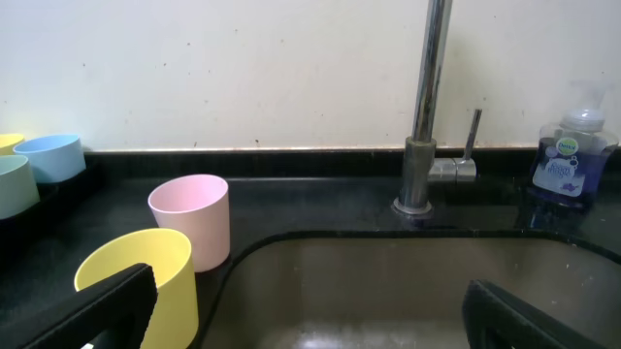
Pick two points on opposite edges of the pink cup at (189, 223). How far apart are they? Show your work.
Real size ≈ 6.6 cm
Endpoints: (158, 225), (228, 221)
Apparent size = √((228 - 158)² + (225 - 221)²) = 70 px
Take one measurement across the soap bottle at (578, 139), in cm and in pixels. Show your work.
Real size ≈ 17.0 cm
Endpoints: (557, 202), (597, 83)
Apparent size = √((597 - 557)² + (202 - 83)²) = 126 px
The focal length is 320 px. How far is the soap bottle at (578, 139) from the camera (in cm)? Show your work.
Depth = focal length × real size / apparent size = 320 × 17.0 / 126 = 43.2 cm
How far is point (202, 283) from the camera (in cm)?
32.0
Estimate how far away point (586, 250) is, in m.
0.379
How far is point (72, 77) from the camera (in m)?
0.510
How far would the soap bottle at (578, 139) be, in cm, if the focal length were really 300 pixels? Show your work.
Depth = focal length × real size / apparent size = 300 × 17.0 / 126 = 40.5 cm
